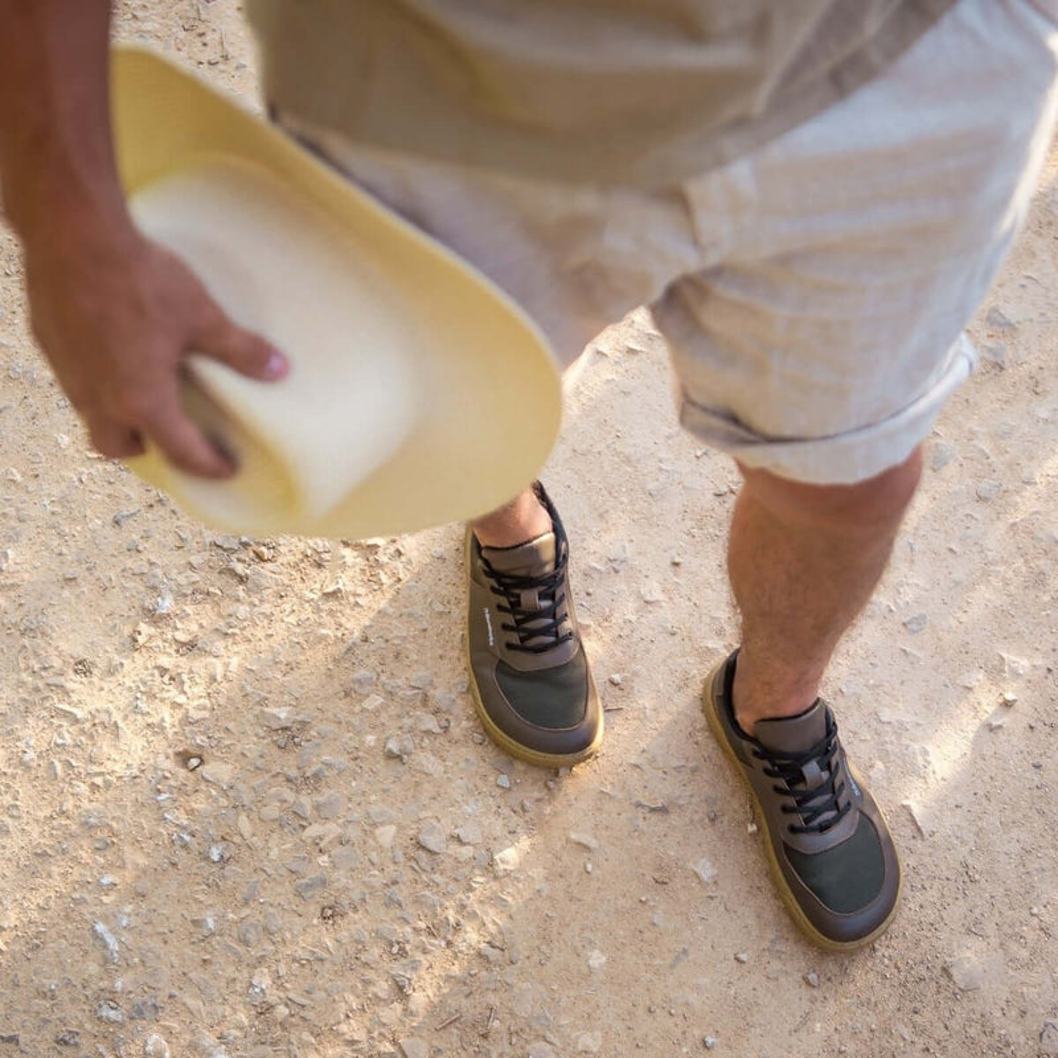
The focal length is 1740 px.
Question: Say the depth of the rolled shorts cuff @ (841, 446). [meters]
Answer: 1.125

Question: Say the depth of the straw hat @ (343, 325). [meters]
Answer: 1.002

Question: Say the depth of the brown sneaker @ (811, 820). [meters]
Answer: 1.534

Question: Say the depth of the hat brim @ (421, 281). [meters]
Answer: 0.989

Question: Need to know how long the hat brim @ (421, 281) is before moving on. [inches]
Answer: 13.6

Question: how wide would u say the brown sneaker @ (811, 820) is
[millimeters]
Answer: 100

